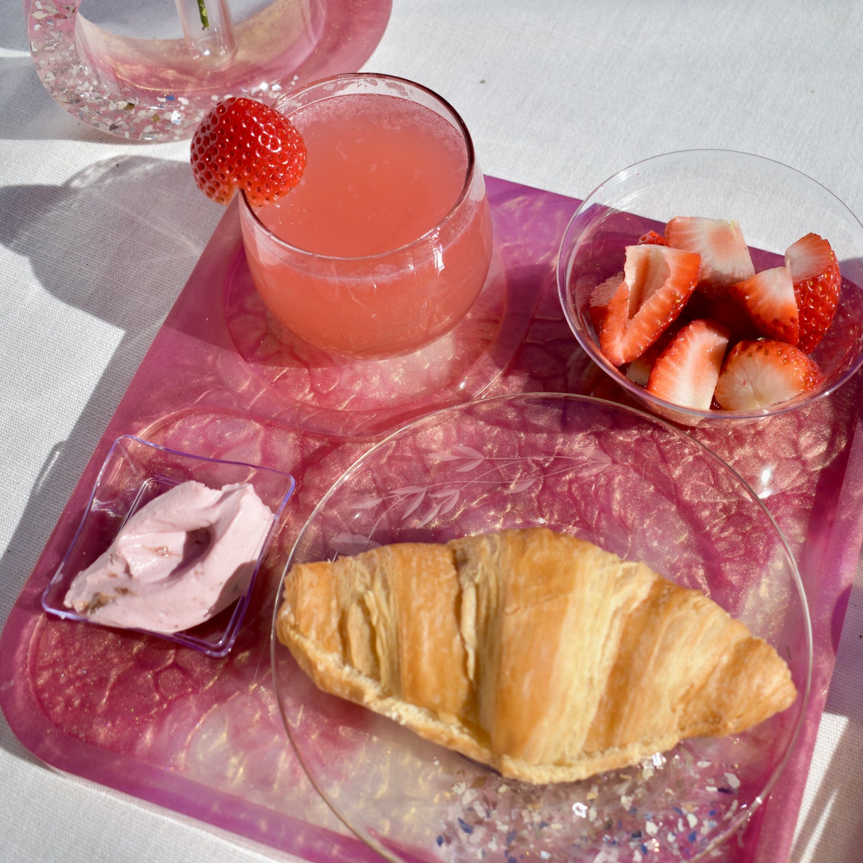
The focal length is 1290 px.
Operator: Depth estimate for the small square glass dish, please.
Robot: The camera depth at the small square glass dish is 42.7 cm.
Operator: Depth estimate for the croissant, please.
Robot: The camera depth at the croissant is 36.1 cm.
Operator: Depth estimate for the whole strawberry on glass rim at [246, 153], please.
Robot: The camera depth at the whole strawberry on glass rim at [246, 153] is 38.6 cm.
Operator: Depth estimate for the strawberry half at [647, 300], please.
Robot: The camera depth at the strawberry half at [647, 300] is 42.1 cm.
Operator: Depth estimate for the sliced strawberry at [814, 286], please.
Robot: The camera depth at the sliced strawberry at [814, 286] is 42.0 cm.
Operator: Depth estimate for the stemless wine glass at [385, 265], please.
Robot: The camera depth at the stemless wine glass at [385, 265] is 38.9 cm.
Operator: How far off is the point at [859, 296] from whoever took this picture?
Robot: The depth of the point at [859, 296] is 43.8 cm.
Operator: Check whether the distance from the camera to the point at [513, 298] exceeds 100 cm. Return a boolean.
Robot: false
